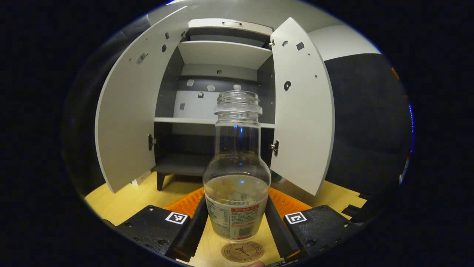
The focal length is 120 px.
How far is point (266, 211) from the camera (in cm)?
9.8
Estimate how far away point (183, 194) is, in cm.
38.2
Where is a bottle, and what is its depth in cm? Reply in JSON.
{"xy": [237, 178], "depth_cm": 8.3}
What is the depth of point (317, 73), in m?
0.206
